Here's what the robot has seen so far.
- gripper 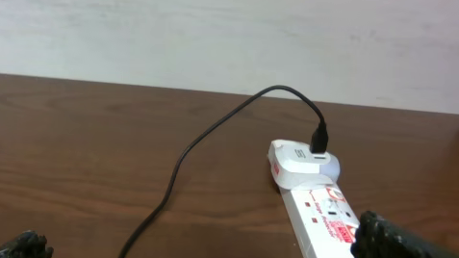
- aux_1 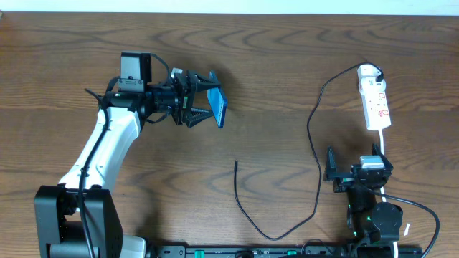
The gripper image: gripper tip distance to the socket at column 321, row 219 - 0.25 m
